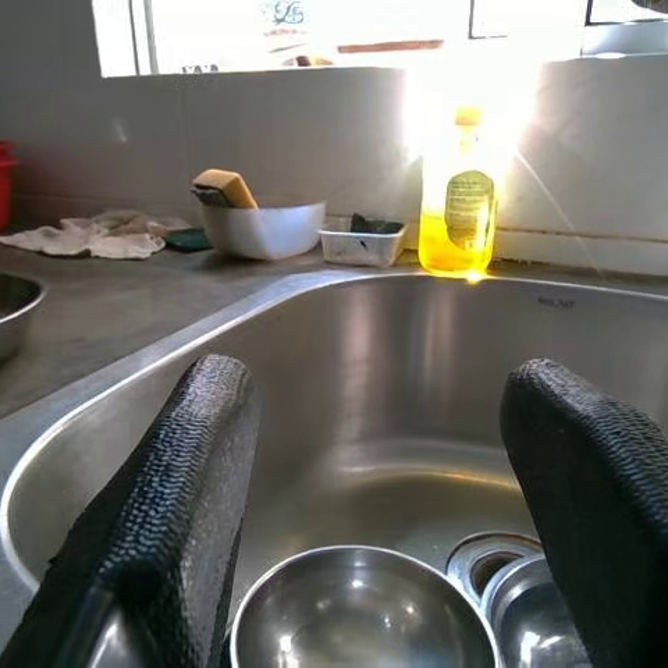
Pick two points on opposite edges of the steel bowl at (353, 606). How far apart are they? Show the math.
True span: about 14.4 cm
Edges: (238, 606), (478, 606)
Span in the image = 478 - 238 = 240 px
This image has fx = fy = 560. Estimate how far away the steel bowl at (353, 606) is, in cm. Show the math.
Distance = focal length * true span / span in the image = 560 * 14.4 / 240 = 33.6 cm
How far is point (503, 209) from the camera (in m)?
0.562
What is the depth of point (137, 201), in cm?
75.2
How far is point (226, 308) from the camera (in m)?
0.433
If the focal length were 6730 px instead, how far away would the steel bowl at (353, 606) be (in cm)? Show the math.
Distance = focal length * true span / span in the image = 6730 * 14.4 / 240 = 403.8 cm
